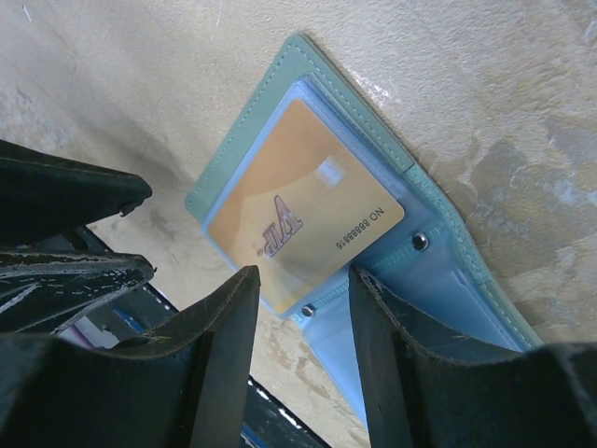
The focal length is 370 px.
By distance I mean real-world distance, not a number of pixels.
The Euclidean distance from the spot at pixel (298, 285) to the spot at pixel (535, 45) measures 4.5 in.
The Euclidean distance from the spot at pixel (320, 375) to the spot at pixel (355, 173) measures 5.0 in.
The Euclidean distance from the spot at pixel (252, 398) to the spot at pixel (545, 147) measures 9.2 in.
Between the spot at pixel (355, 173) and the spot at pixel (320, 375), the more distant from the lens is the spot at pixel (320, 375).
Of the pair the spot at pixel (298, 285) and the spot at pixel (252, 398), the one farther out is the spot at pixel (252, 398).
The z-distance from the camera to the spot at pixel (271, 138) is 5.3 in.
